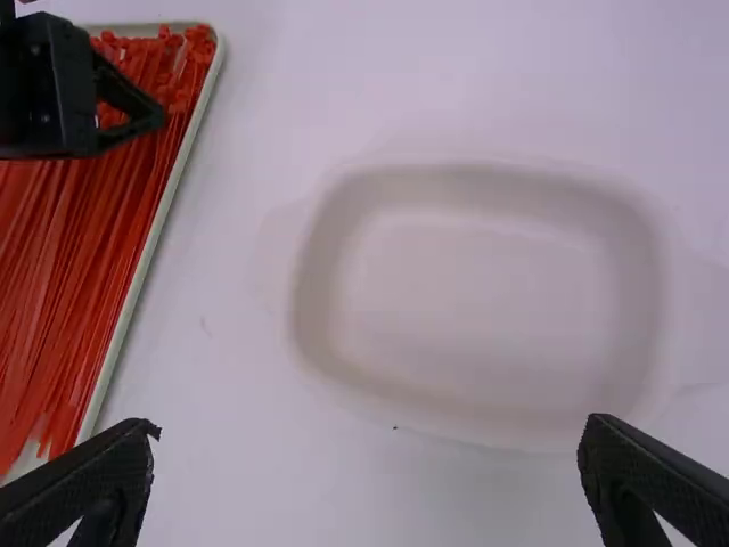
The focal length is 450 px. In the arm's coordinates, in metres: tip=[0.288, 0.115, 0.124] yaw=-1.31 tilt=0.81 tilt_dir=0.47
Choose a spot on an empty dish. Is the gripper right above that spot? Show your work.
Empty dish: pixel (478, 296)
Going straight down, the gripper lands at: (429, 437)
Offset right in the picture ~ 0.029 m
Offset up in the picture ~ 0.076 m
Picture right, in the arm's axes = (cos(yaw), sin(yaw)) = (cos(-1.31), sin(-1.31)) = (0.258, -0.966)
Picture up, in the arm's axes = (-sin(yaw), cos(yaw)) = (0.966, 0.258)
Move = offset right * picture right + offset up * picture up = 0.029 * (0.258, -0.966) + 0.076 * (0.966, 0.258) = (0.081, -0.008) m
Goal = tip + move = (0.288, 0.115) + (0.081, -0.008) = (0.369, 0.107) m
Distance to move = sqrt(0.081**2 + (-0.008)**2) = 0.081 m
Lined up (within 0.02 m)? 0.081 >= 0.02, so no
